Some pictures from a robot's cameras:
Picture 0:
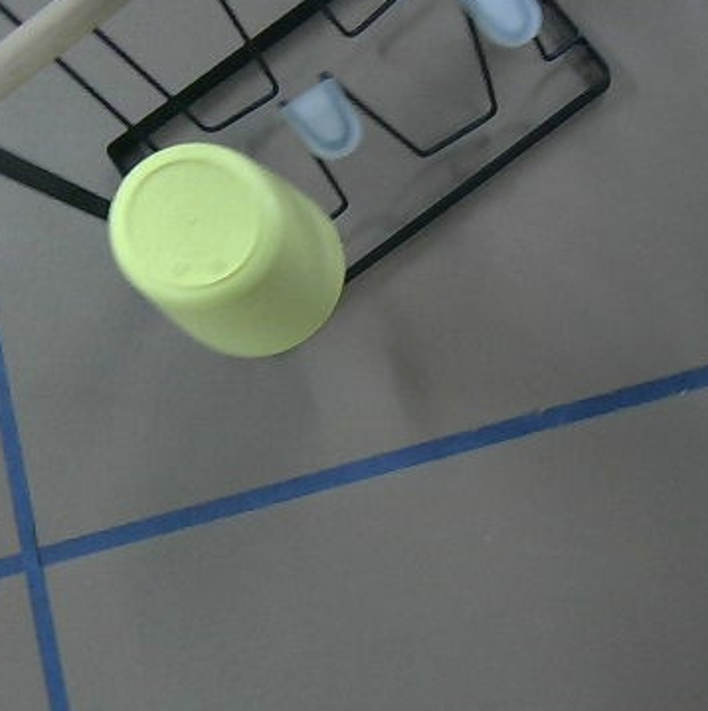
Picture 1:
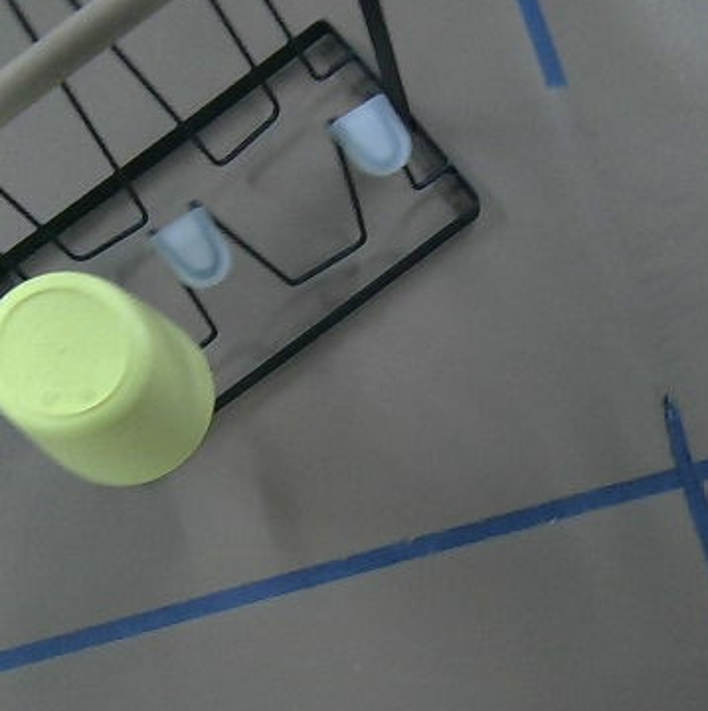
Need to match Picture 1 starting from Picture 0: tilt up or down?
up
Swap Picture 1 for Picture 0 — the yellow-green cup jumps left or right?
right
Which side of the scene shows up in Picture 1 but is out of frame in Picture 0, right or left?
right
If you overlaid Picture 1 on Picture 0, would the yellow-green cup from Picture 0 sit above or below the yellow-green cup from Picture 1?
above
